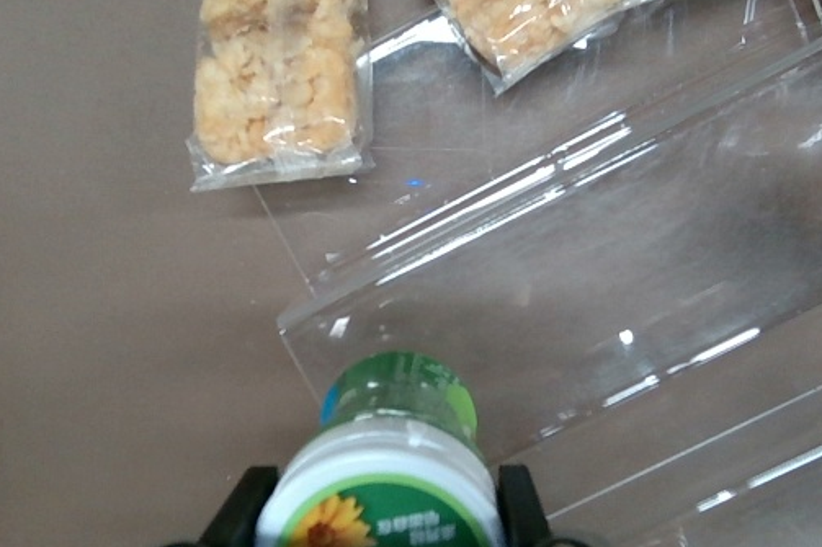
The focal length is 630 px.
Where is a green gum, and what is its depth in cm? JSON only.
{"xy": [378, 534], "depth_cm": 12.4}
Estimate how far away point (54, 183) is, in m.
0.29
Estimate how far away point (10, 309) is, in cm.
29.7
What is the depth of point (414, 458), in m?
0.12
